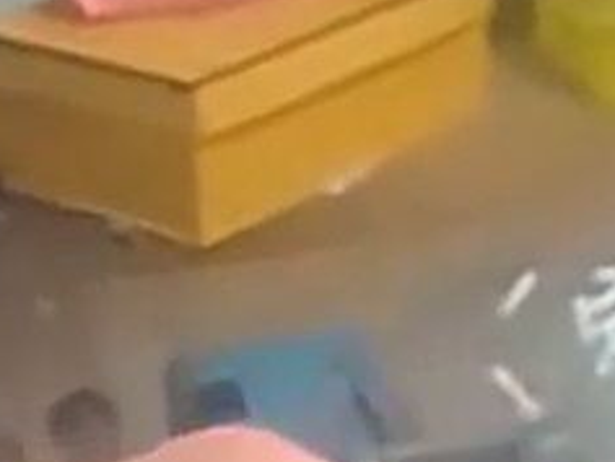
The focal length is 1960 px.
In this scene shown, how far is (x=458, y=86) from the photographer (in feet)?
3.877

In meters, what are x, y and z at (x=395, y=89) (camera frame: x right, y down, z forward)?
(0.053, -0.085, 1.176)

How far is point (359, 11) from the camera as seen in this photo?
113.8cm

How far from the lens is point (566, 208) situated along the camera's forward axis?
1.242m

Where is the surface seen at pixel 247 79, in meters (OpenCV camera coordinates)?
(-0.034, -0.087, 1.127)

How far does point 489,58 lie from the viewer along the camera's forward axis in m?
1.180

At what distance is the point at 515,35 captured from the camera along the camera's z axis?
3.865ft

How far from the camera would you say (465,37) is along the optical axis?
1171 mm

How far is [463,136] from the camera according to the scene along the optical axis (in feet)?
3.930

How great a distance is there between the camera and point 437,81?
1.180m

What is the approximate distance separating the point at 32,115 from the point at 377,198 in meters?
0.228

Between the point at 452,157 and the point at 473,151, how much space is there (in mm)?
13

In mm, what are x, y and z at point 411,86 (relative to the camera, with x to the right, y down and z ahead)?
(62, -87, 1179)

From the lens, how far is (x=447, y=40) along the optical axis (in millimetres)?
1163

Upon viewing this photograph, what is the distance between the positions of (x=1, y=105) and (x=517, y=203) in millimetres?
328

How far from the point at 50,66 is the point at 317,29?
0.163 meters

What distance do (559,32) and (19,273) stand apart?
0.355m

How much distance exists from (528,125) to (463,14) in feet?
0.287
